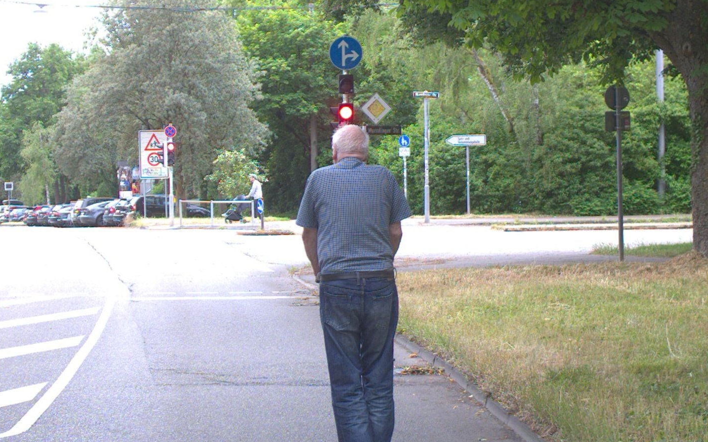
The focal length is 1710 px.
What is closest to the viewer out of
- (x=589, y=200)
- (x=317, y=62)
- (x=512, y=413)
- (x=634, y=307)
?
(x=512, y=413)

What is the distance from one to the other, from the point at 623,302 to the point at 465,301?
2374 millimetres

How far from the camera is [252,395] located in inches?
526

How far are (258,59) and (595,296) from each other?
2074 inches

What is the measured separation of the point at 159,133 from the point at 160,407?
59218 mm

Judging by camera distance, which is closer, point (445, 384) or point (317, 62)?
point (445, 384)

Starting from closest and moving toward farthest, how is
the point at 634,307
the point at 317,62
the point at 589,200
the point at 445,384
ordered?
the point at 445,384 → the point at 634,307 → the point at 589,200 → the point at 317,62

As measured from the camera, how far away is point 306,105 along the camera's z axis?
7887 cm

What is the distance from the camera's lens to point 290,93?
79570 mm

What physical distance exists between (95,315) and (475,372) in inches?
360

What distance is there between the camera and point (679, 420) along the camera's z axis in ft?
32.0

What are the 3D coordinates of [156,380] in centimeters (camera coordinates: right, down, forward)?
(-166, 134, 1439)

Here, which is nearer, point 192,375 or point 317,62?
point 192,375

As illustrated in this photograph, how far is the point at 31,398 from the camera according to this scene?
42.9 feet

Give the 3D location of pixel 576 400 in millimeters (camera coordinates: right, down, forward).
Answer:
(1369, 1102, 10584)

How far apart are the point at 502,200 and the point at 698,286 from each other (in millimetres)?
43279

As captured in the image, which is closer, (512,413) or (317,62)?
(512,413)

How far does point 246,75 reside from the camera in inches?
2768

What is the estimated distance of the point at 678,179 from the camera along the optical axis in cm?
6195

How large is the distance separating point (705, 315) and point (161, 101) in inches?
2153

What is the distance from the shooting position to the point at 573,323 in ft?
51.8

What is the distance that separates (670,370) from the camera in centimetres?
1207

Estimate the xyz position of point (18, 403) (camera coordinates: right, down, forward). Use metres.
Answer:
(-2.50, 1.35, 12.70)
